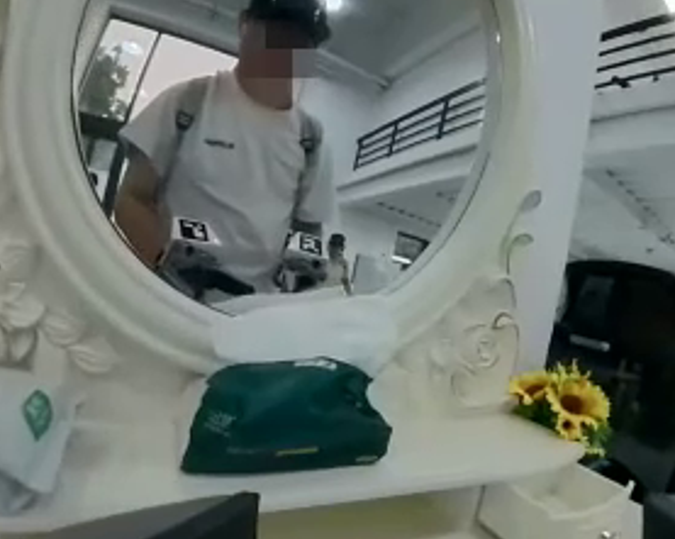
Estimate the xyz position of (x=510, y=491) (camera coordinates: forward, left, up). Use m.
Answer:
(0.286, -0.157, -0.215)

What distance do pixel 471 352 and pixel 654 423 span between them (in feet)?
1.418

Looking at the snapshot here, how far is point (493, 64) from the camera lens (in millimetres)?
449

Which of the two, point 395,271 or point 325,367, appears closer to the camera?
point 325,367

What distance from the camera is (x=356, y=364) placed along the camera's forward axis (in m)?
0.297

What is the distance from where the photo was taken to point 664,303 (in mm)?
477

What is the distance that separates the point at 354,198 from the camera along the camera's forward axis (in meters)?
0.414

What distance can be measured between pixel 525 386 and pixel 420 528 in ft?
0.898

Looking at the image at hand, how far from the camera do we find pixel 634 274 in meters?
0.521

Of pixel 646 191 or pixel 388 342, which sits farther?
pixel 646 191

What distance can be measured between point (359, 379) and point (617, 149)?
2.808 metres

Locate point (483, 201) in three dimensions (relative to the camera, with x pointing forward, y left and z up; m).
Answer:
(0.417, -0.170, 0.086)

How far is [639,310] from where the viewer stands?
0.502 meters

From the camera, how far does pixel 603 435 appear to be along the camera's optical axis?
369 millimetres

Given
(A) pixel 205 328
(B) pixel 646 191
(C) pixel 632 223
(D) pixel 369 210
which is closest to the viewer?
(A) pixel 205 328

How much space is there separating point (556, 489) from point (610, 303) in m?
0.370

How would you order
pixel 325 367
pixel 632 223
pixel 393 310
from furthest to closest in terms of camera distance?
pixel 632 223, pixel 393 310, pixel 325 367

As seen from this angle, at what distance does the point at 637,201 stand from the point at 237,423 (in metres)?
4.105

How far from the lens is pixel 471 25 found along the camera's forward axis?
0.443m

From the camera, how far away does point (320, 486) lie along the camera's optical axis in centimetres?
24.7

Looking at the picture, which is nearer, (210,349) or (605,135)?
(210,349)

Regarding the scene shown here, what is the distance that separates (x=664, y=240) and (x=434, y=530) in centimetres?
467.6

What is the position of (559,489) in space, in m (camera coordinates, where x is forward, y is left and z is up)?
(0.349, -0.264, -0.276)
